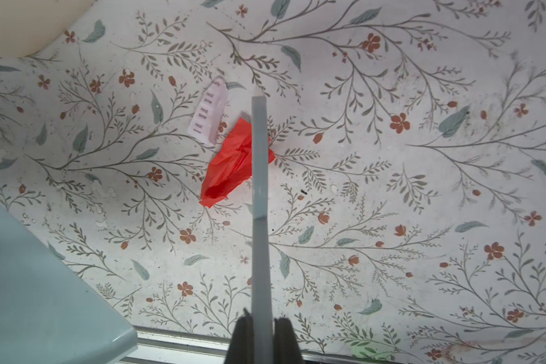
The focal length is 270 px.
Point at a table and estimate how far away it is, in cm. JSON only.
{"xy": [464, 158], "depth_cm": 26.2}
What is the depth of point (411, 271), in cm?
29.0
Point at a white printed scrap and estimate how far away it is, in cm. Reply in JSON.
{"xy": [209, 114], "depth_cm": 26.7}
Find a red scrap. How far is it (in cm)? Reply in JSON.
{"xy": [231, 162], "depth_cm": 27.6}
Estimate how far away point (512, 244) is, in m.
0.28
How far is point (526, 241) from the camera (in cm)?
27.3
